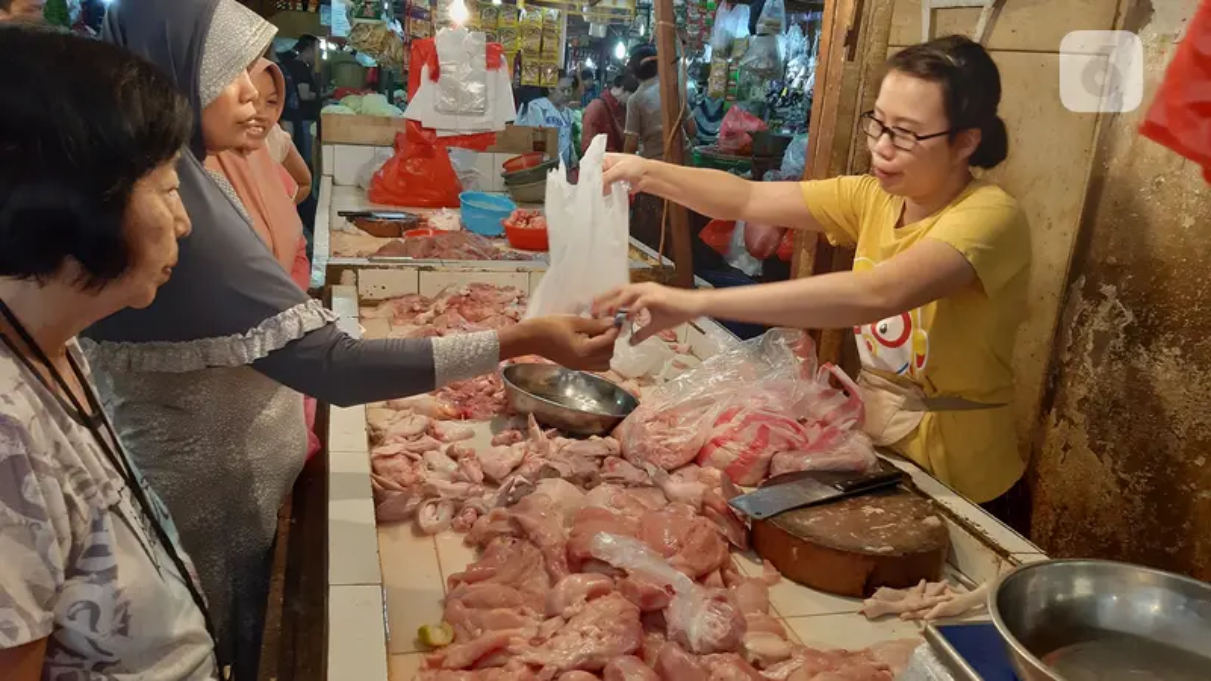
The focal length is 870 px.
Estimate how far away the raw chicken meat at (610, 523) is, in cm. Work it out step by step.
Opposite edges: (568, 556), (636, 523)
Actual size: about 22.0 cm
Apparent size = sqrt((636 - 568)^2 + (556 - 523)^2) = 76 px
Depth = focal length * actual size / apparent size = 870 * 22.0 / 76 = 251.8 cm
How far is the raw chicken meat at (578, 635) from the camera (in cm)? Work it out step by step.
Opposite edges: (519, 658), (635, 605)
Actual size: about 30.4 cm
Apparent size = sqrt((635 - 519)^2 + (658 - 605)^2) = 128 px
Depth = focal length * actual size / apparent size = 870 * 30.4 / 128 = 206.6 cm
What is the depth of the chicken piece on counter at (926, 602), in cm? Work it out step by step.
Opposite edges: (864, 600), (986, 600)
Actual size: about 33.1 cm
Apparent size = 986 - 864 = 122 px
Depth = focal length * actual size / apparent size = 870 * 33.1 / 122 = 236.0 cm
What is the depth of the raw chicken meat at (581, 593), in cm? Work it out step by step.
Opposite edges: (546, 612), (613, 581)
Actual size: about 19.0 cm
Apparent size = sqrt((613 - 546)^2 + (612 - 581)^2) = 74 px
Depth = focal length * actual size / apparent size = 870 * 19.0 / 74 = 223.4 cm
